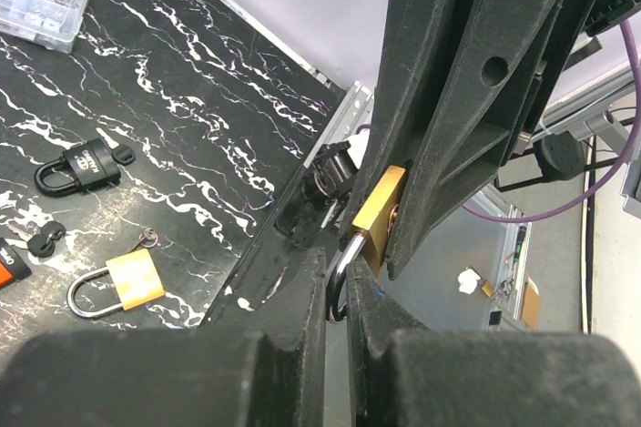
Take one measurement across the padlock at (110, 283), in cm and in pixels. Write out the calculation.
Real size ≈ 5.7 cm
Edge pixels: (104, 268), (121, 310)
Apparent size = √((121 − 104)² + (310 − 268)²) = 45 px
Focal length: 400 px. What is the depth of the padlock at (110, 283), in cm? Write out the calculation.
Distance = focal length × real size / apparent size = 400 × 5.7 / 45 = 50.7 cm
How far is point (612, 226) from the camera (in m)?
2.555
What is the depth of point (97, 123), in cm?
54.2
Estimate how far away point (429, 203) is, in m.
0.147
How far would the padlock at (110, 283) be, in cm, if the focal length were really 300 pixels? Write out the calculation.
Distance = focal length × real size / apparent size = 300 × 5.7 / 45 = 38.0 cm
